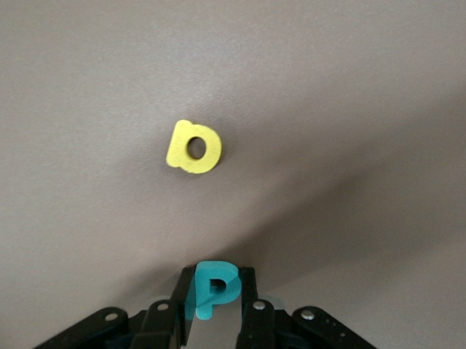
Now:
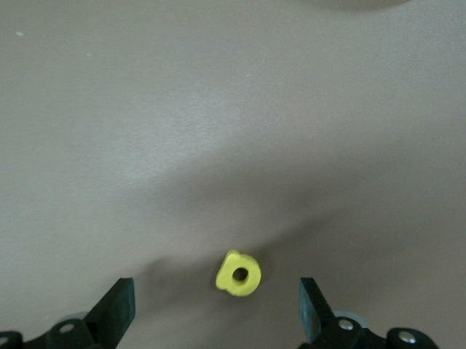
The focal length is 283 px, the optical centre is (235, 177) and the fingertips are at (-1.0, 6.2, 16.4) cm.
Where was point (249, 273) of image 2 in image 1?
[207, 145]
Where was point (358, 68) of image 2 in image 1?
out of view
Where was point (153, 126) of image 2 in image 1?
out of view
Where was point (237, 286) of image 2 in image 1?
[192, 162]
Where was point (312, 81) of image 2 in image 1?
out of view
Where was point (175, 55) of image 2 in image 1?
out of view
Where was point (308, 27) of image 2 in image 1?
out of view
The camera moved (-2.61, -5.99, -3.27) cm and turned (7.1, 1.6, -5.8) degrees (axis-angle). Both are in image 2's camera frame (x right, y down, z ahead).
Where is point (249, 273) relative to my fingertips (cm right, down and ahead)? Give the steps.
In image 1: (207, 145)
Lens distortion: small
With the camera's turn undone = (207, 145) rotated by (-7.1, -1.6, 5.8) degrees = (201, 177)
Disparity in y = 177 − 273 = -96 px
Pixels from centre = 177 − 177 = 0 px
Depth = (focal length × move down − pixels from centre × move ahead) ÷ disparity = (283 × (-5.99) − 0 × (-3.27)) ÷ (-96) = (-1695.17 − 0) ÷ (-96) = -1695.17 ÷ (-96) = 17.7 cm
Right of the camera = (x − centre x) × depth ÷ focal length = (249 − 235) × 17.7 ÷ 283 = 0.9 cm
Down from the camera = (y − centre y) × depth ÷ focal length = (273 − 177) × 17.7 ÷ 283 = 6.0 cm
From the fingertips = (right, down, depth) − fingertips = (0.9, 6.0, 17.7) − (-1.0, 6.2, 16.4) = (1.9, -0.2, 1.3) cm
Between the fingers? maybe
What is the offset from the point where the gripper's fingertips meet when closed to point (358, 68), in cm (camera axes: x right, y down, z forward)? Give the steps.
In image 1: out of view, so can't triangulate
Depth ≈ 17.5 cm
Right of the camera = (x − centre x) × depth ÷ focal length = (358 − 235) × 17.5 ÷ 283 = 7.6 cm
Down from the camera = (y − centre y) × depth ÷ focal length = (68 − 177) × 17.5 ÷ 283 = -6.7 cm
From the fingertips = (right, down, depth) − fingertips = (7.6, -6.7, 17.5) − (-1.0, 6.2, 16.4) = (8.6, -12.9, 1.1) cm
Between the fingers? no
